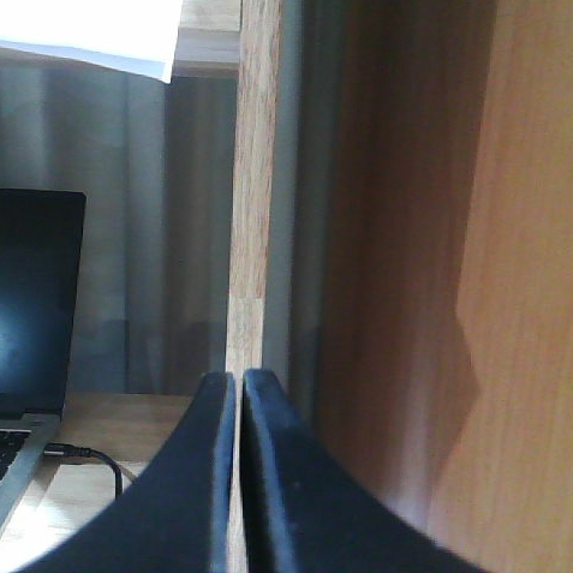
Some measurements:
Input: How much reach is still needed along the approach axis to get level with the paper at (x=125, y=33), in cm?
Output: Looks like 13.7 cm.
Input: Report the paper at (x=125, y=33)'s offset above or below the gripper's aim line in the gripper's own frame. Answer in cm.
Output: Shift 7.2 cm up.
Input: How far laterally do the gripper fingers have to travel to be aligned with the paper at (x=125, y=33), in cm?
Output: Approximately 4.0 cm left.
